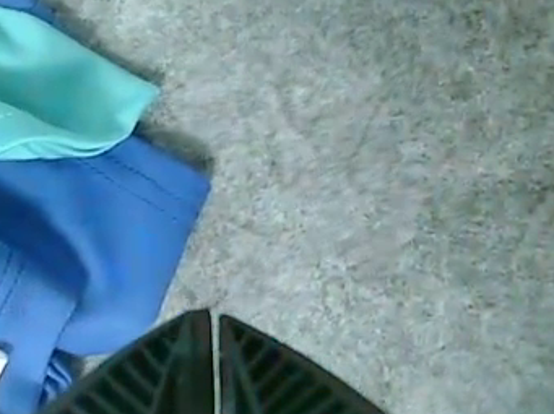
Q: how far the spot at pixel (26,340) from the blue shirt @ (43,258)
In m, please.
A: 0.025
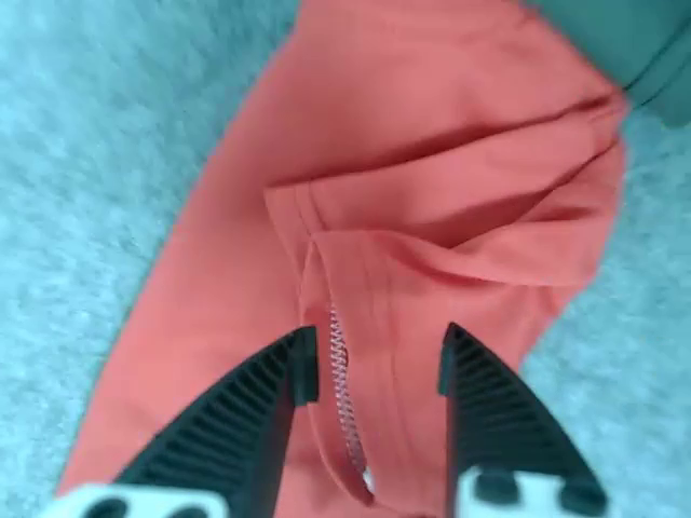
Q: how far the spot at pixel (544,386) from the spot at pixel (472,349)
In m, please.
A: 0.082
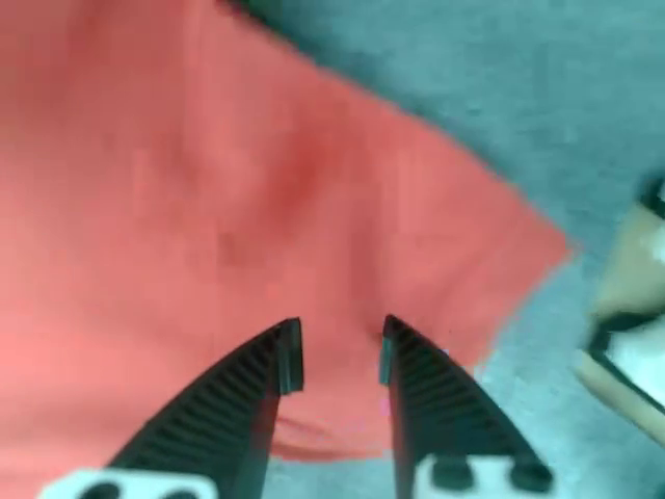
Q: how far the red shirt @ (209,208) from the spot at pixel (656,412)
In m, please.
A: 0.174
